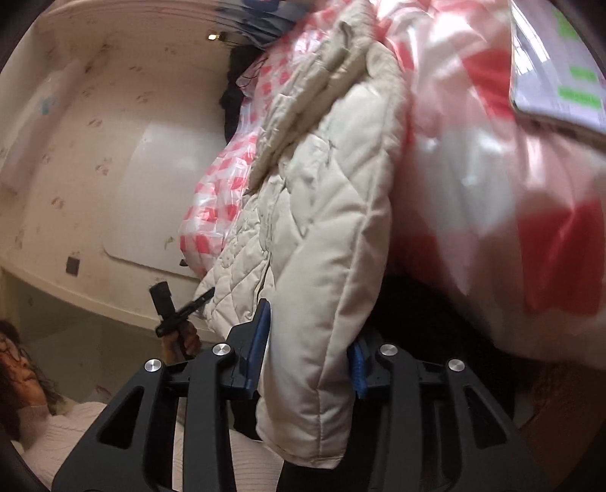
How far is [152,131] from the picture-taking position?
1058 millimetres

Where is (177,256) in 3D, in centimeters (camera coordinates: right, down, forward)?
(-62.1, 5.3, 105.9)

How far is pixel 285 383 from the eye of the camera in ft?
0.33

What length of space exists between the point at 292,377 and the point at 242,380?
3.4cm

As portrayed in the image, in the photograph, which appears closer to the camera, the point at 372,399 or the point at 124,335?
the point at 372,399

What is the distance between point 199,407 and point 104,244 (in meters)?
1.29

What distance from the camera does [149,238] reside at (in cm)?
100.7

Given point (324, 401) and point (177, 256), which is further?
point (177, 256)

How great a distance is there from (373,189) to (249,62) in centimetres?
133.0

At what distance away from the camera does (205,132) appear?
1184 millimetres

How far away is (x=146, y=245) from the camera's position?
99.6 cm

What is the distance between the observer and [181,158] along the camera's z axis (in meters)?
1.12

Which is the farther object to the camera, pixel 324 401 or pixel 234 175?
pixel 234 175

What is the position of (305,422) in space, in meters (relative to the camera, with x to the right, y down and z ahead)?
(0.002, 0.083, 0.088)

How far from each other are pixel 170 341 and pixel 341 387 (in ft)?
1.65

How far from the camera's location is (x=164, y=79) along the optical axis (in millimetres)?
1081

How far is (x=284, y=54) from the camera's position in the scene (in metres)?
0.82
